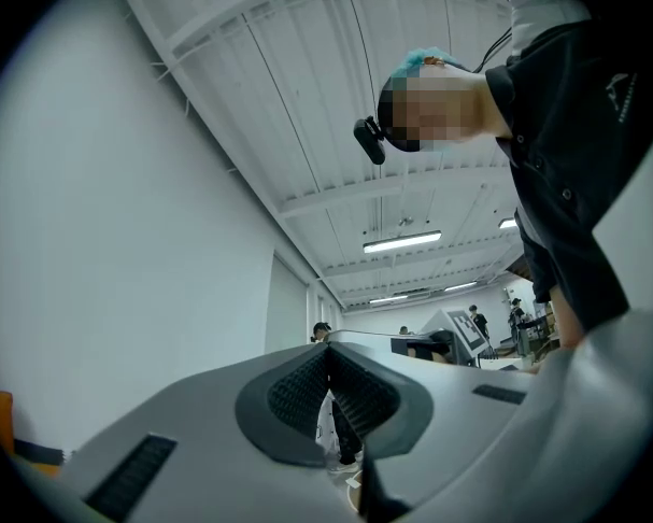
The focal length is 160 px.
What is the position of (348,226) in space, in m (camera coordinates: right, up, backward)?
(0.323, 0.526, -2.380)

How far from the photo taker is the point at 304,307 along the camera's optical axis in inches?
118.71

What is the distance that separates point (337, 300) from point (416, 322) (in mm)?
2735

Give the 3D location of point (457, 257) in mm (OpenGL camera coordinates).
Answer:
(3186, 95, -3304)

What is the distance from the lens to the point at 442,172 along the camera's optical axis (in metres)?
1.479

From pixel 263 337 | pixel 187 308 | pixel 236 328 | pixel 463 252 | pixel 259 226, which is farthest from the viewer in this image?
pixel 463 252

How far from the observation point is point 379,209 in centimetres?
209.3

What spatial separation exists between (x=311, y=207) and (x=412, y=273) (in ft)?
11.159

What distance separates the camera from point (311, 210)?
1807mm

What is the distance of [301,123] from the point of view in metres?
1.162

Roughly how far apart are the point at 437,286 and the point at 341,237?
12.846 feet

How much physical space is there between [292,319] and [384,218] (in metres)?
2.073

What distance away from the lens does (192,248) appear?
884 millimetres

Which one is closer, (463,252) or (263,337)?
(263,337)

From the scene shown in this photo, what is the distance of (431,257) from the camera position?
296.8cm

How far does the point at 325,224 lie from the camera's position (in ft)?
7.632

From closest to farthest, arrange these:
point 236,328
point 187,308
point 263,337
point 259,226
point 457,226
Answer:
point 187,308 < point 236,328 < point 263,337 < point 259,226 < point 457,226

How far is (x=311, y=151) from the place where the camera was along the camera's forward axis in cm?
140.2

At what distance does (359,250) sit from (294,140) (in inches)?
82.65

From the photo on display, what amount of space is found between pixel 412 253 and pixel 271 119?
3.195 metres

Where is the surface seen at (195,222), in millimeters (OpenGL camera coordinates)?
(-913, 275, -930)

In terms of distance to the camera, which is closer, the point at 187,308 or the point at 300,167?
the point at 187,308

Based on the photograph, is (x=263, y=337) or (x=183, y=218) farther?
(x=263, y=337)
